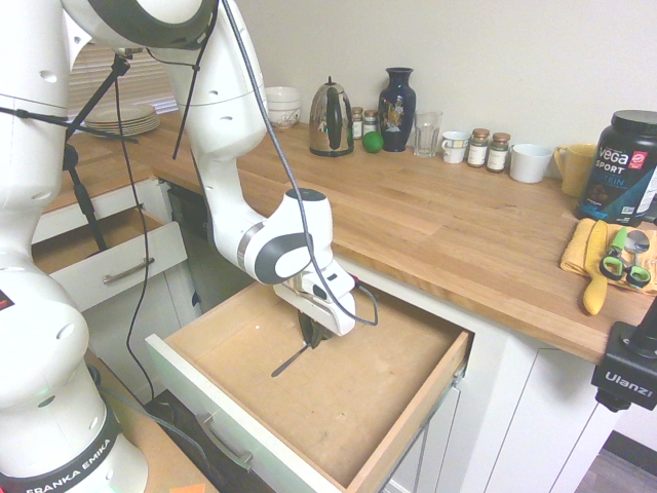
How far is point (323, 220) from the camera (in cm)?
66.1
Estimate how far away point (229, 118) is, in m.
0.463
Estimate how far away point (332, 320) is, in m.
0.720
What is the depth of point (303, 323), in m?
0.809
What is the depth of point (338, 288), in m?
0.689
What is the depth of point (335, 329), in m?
0.722
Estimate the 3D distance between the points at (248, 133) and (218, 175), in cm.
13.9
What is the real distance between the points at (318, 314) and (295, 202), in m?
0.228
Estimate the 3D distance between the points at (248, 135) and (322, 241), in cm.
24.6
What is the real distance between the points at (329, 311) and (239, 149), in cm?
34.6
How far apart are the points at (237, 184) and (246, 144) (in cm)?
15.7
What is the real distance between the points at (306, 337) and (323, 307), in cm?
12.6
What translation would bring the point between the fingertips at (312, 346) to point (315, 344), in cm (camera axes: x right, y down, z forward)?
0.7, -0.8, -1.4
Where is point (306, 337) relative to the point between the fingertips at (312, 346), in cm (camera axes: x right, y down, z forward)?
-1.2, -2.3, -1.7
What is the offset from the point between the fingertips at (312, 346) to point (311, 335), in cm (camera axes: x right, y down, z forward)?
-0.1, -3.2, -3.5
